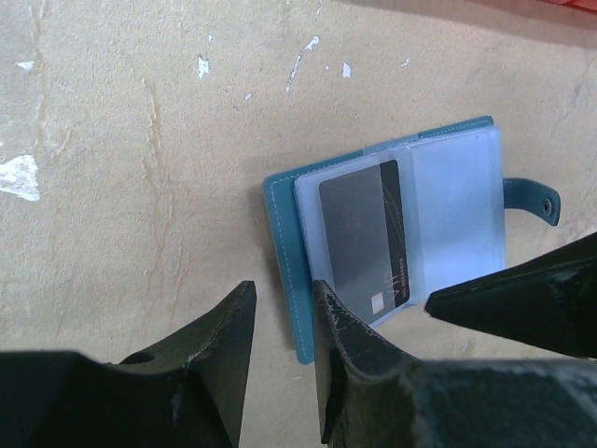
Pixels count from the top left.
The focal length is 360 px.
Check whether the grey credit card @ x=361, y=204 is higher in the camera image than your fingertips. Yes.
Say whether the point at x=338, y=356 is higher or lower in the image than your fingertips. Lower.
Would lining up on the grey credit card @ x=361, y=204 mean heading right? Yes.
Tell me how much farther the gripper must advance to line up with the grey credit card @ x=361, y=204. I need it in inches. 2.0 inches.
